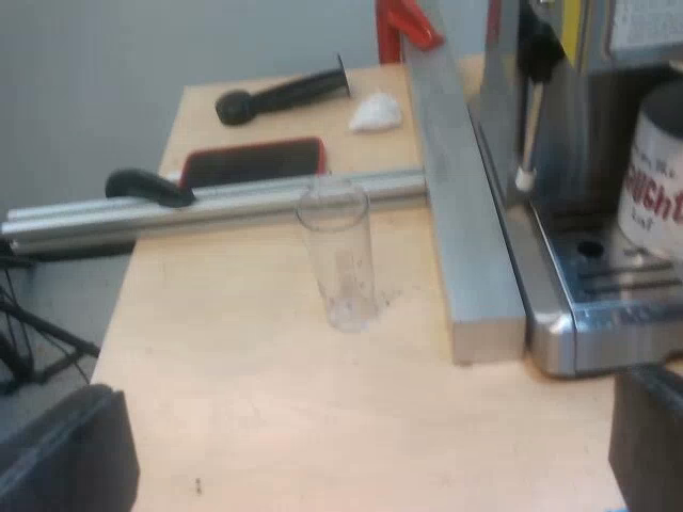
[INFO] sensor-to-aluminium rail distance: 601 mm.
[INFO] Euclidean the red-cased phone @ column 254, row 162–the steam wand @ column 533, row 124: 303 mm.
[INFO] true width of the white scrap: 52 mm.
